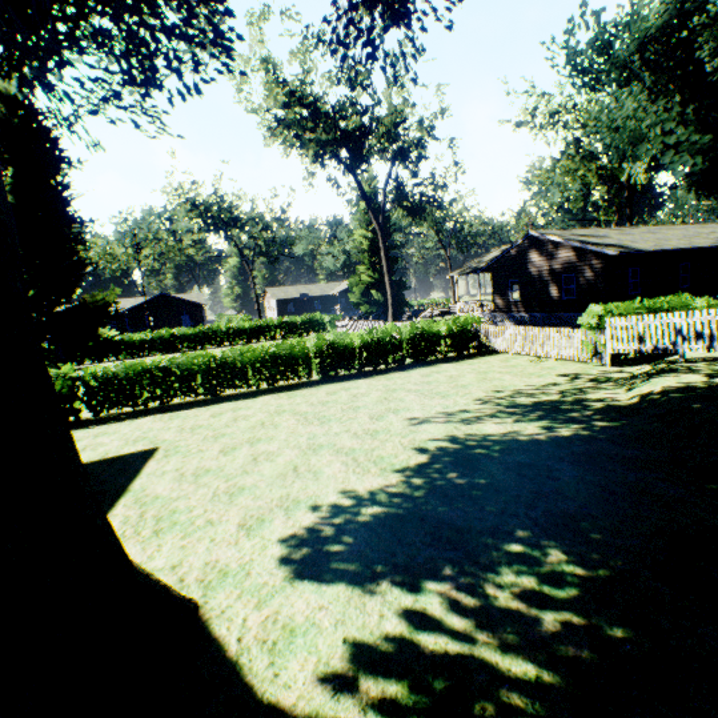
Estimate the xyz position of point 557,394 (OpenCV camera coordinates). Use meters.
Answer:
(5.82, 1.05, 12.33)

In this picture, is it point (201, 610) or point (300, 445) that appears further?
point (300, 445)

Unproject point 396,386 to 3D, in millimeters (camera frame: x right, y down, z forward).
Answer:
(1384, 1017, 15642)

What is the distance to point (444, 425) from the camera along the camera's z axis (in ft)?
35.0

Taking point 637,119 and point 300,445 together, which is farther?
point 637,119

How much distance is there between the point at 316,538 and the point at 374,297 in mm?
38931

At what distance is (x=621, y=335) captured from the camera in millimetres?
15152

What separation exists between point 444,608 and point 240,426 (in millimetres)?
9057

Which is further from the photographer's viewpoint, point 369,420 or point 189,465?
point 369,420

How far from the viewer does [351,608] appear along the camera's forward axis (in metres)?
4.78

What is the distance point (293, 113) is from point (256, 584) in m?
33.8

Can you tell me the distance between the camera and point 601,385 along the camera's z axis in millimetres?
12825

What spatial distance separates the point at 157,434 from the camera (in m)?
12.6

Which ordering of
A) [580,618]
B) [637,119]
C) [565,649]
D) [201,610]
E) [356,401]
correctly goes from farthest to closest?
[637,119] → [356,401] → [201,610] → [580,618] → [565,649]

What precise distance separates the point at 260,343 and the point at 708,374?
35.1m

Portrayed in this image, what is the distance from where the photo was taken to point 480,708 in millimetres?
3495

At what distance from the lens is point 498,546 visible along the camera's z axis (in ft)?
18.2

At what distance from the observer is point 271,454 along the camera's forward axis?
992cm

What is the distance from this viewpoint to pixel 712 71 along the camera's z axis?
641 inches

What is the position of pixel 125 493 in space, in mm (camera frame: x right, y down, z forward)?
(-4590, 2648, 8625)

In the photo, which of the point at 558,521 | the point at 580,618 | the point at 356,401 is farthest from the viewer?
the point at 356,401

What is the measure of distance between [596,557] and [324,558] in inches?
133

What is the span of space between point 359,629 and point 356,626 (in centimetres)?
5
